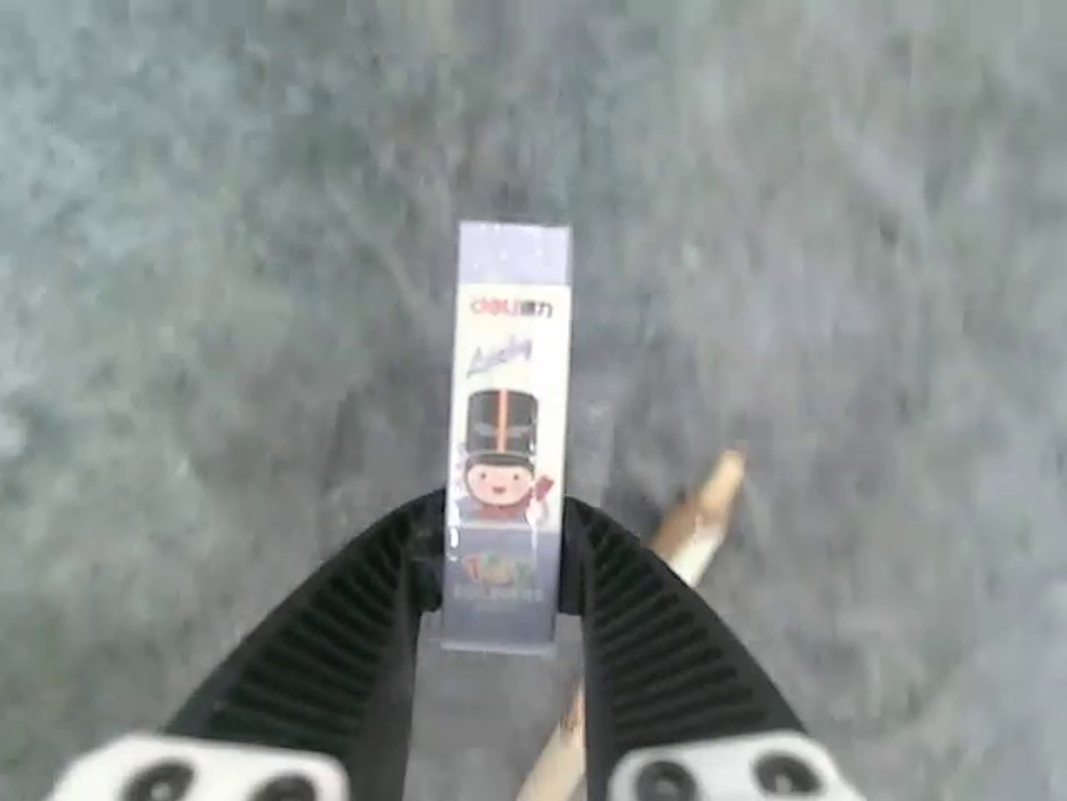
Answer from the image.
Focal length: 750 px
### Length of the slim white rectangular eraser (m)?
0.068 m

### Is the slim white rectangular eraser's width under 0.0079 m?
No

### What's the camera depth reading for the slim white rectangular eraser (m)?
0.118 m

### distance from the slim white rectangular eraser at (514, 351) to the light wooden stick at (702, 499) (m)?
0.068 m

